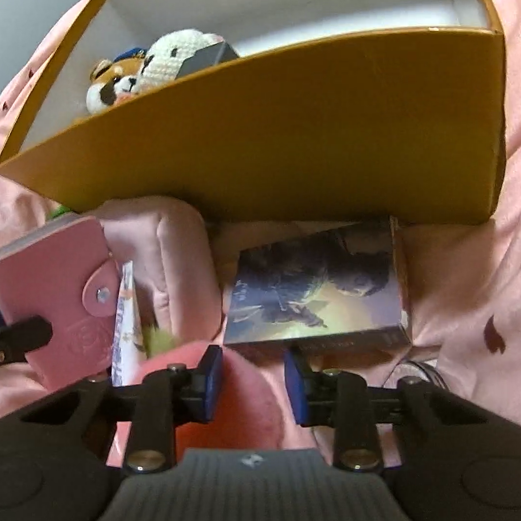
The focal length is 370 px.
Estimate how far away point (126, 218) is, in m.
0.189
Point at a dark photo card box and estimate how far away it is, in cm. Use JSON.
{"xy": [332, 290], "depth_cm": 15.7}
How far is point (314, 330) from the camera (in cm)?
15.3
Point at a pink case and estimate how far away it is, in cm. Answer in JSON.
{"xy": [59, 273], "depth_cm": 17.7}
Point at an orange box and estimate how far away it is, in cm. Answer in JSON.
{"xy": [358, 101], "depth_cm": 9.4}
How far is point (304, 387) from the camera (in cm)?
9.8
